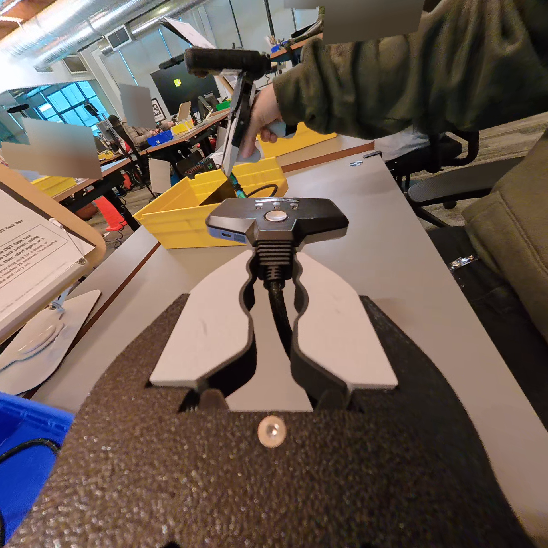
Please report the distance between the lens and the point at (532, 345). 22.1 centimetres
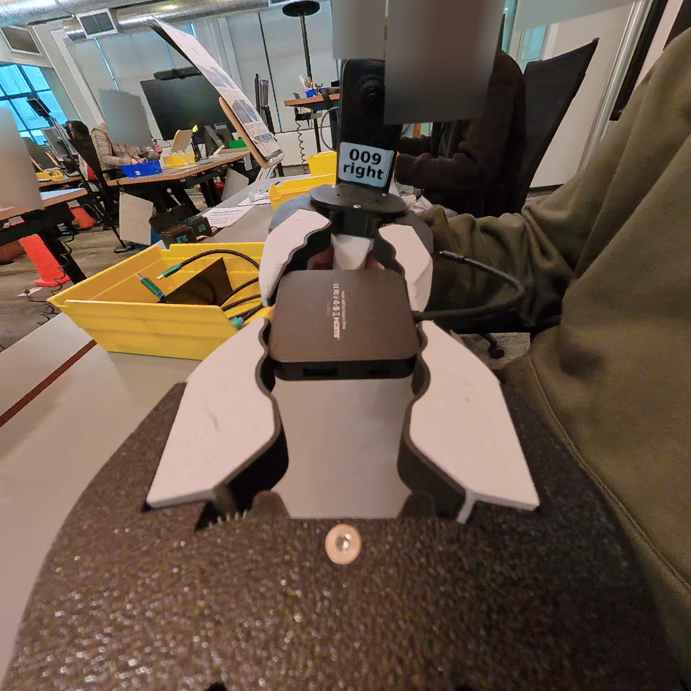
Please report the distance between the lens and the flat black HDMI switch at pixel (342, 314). 12.4 centimetres
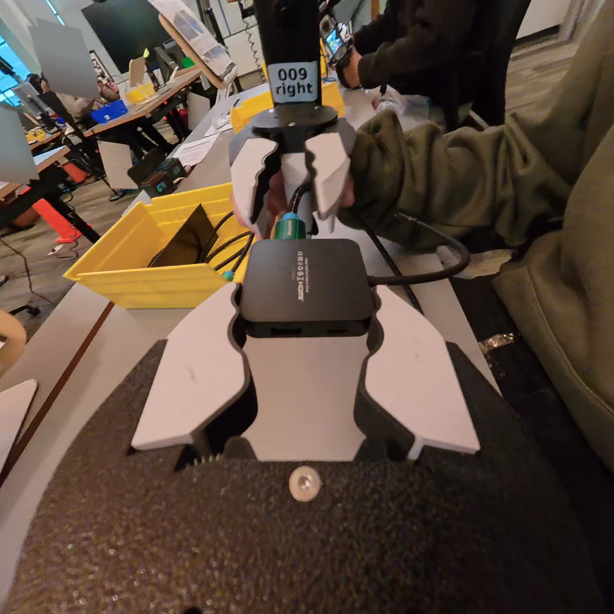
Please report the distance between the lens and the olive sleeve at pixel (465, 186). 29.9 centimetres
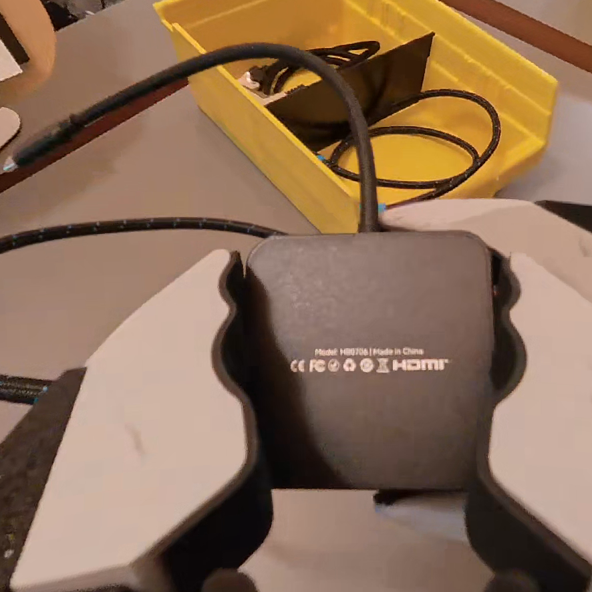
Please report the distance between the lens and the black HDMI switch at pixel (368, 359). 12.3 centimetres
